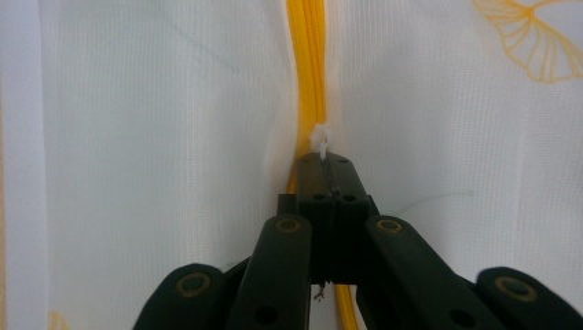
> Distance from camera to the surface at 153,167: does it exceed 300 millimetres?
no
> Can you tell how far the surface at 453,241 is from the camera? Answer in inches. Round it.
5
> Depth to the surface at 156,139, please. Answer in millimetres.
123
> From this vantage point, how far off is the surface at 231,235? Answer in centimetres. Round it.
11
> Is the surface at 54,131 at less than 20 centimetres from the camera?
yes
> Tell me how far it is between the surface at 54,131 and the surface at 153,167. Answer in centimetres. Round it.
4
